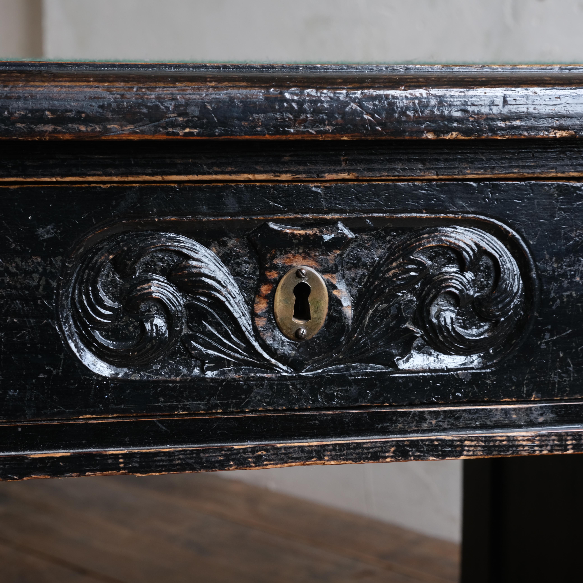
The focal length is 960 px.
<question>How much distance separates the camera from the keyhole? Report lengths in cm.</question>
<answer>about 46.9 centimeters</answer>
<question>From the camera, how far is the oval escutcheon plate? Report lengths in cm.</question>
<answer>about 46.9 centimeters</answer>
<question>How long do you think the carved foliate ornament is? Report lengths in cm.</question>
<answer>about 22.4 centimeters</answer>
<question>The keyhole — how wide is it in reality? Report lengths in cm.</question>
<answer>about 0.7 centimeters</answer>
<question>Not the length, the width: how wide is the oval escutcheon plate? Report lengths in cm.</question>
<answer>about 2.6 centimeters</answer>
